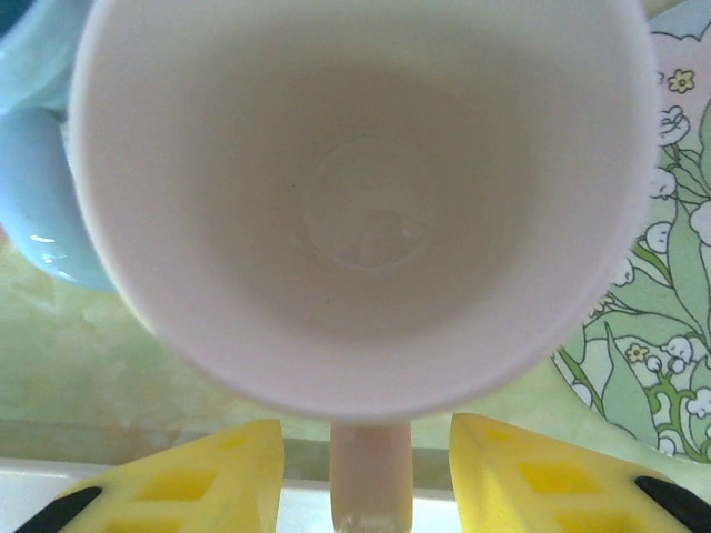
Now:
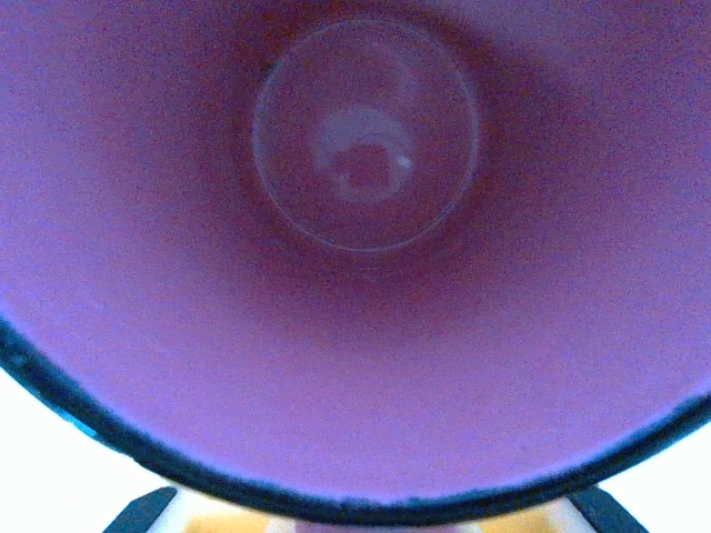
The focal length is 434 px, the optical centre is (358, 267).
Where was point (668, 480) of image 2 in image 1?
out of view
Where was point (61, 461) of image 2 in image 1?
out of view
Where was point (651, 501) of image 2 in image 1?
out of view
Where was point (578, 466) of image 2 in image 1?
moved
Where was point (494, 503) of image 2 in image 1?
on the gripper
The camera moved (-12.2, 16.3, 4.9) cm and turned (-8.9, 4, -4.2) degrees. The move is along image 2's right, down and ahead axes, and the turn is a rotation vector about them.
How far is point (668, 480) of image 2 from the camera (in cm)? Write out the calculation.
Same point in image 1: out of view, so can't triangulate
Depth by eye ≈ 17.0 cm
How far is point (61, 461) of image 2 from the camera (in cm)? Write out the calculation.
Same point in image 1: out of view, so can't triangulate
Depth by eye ≈ 16.7 cm
